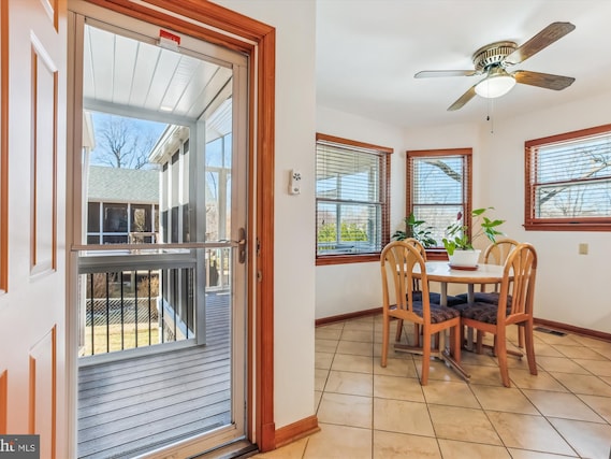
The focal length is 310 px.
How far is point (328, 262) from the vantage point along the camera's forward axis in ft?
12.3

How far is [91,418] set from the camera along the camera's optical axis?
179 cm

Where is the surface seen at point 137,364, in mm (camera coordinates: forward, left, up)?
(2160, 1144, -925)

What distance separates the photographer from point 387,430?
1.75 metres

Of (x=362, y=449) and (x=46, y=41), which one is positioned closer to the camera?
(x=46, y=41)

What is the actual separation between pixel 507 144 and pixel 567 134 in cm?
61

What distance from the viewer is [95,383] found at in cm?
207

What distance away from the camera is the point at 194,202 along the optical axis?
5.49 feet

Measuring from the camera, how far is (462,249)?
2718mm

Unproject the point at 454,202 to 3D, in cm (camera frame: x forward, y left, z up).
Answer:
(422, -202, 36)

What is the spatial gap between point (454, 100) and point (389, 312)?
2.40 meters

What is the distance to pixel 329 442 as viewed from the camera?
1655 mm

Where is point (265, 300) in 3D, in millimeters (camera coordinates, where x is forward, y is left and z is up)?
(1587, 200, -358)

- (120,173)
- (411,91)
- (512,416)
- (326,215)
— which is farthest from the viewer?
(326,215)

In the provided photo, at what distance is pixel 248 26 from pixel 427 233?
11.3ft

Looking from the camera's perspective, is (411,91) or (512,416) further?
(411,91)

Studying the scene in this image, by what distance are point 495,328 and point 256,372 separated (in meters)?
1.76

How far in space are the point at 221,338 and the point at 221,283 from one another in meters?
0.33

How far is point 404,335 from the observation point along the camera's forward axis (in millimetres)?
3312

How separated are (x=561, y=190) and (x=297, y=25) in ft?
11.6

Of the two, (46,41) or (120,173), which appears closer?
(46,41)

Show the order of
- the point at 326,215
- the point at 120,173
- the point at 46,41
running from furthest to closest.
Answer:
1. the point at 326,215
2. the point at 120,173
3. the point at 46,41

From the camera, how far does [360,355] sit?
9.22 ft
